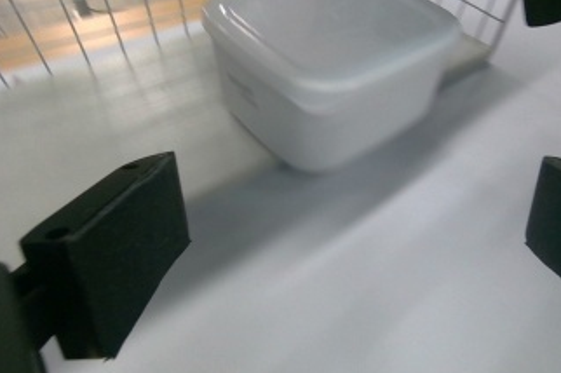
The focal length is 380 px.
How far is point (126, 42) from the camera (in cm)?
29.5
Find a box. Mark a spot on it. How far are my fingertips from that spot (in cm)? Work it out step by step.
Where the fingertips would meet: pixel (364, 186), depth ≈ 11.2 cm
Box: pixel (331, 67), depth ≈ 17.3 cm
Ahead = object depth - fingertip depth = 17.3 - 11.2 = 6.1 cm
Right of the fingertips ≈ -1.0 cm
Down from the fingertips ≈ -5.4 cm
Distance = √(ahead² + right² + down²) = √(6.1² + (-1.0)² + (-5.4)²) = 8.2 cm
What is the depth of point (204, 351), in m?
0.163
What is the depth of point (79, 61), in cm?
27.2
